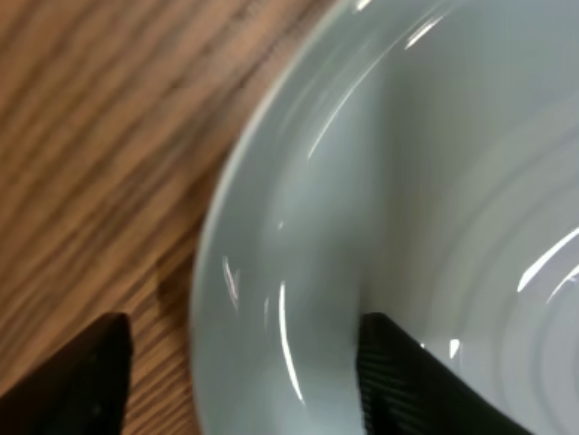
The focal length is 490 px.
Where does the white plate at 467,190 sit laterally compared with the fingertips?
Looks like 1.6 in right.
